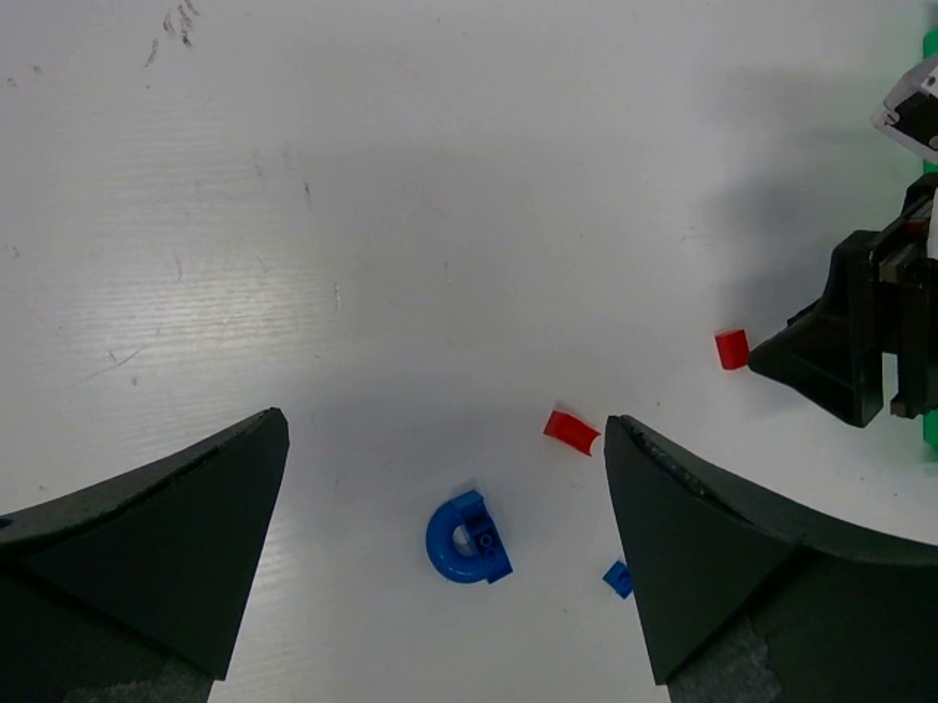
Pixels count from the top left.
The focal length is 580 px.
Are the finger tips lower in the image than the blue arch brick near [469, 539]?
No.
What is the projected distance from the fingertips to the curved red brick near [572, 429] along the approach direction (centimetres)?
10.4 cm.
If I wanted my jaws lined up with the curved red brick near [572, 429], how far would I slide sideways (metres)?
Right: 0.068 m.
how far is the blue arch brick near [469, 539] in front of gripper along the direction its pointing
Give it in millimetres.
43 mm.
